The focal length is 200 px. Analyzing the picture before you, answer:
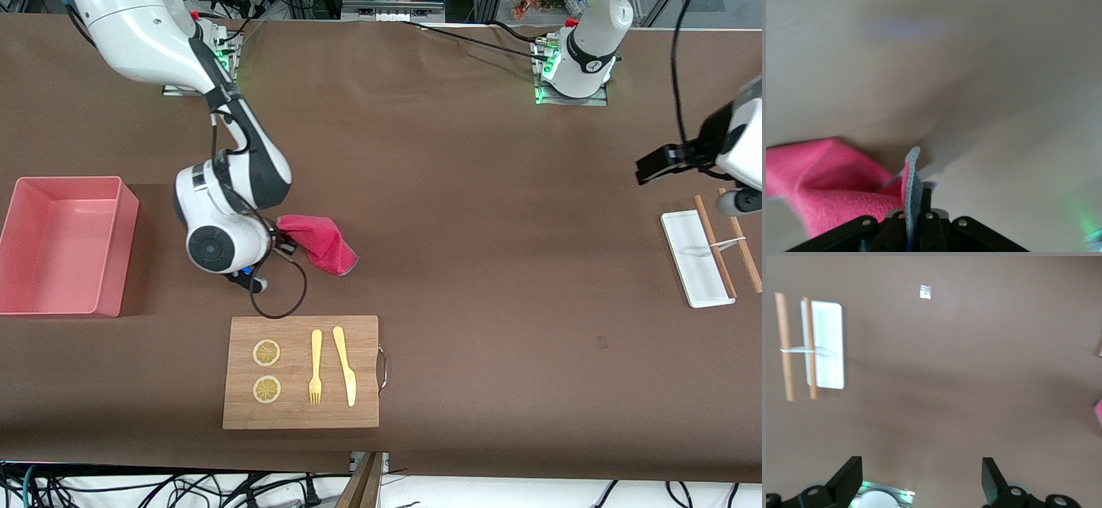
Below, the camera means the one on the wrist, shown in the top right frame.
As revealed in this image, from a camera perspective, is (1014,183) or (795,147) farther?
(1014,183)

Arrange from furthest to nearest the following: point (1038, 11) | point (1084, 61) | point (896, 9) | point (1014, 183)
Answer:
point (1014, 183), point (1084, 61), point (1038, 11), point (896, 9)

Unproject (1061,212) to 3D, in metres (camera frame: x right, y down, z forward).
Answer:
(0.232, 0.158, 0.370)

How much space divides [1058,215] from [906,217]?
0.374 meters

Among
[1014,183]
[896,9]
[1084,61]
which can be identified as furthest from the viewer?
[1014,183]

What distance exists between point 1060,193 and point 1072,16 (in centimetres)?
27.4

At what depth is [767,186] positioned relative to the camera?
203mm

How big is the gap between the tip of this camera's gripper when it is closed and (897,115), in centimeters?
9.1

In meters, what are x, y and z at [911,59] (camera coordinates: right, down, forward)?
(-0.022, -0.063, 0.187)

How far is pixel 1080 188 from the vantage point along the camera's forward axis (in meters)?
0.343

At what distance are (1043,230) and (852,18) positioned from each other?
45.9cm

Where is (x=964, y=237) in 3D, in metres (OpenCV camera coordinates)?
(0.014, 0.056, 0.101)

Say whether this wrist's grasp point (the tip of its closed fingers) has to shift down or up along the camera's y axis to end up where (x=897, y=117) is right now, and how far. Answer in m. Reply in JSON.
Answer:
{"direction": "up", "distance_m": 0.069}

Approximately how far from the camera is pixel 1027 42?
20.0cm

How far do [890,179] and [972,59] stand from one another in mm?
158

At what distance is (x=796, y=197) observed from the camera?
0.202m

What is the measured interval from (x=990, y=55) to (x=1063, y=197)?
29.2 cm

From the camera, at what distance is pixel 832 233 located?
10.0cm

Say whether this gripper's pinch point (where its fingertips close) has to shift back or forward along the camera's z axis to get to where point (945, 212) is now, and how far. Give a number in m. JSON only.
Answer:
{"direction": "back", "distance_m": 0.030}

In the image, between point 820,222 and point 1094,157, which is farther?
point 1094,157

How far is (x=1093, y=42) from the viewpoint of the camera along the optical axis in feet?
0.700

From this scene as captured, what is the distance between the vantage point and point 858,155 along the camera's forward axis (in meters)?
0.219

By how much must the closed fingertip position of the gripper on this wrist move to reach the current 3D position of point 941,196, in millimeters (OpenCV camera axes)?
(20, 38, 122)

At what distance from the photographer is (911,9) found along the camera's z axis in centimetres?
16.8

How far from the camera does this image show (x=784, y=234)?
26.5 centimetres

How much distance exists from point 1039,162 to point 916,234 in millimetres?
239
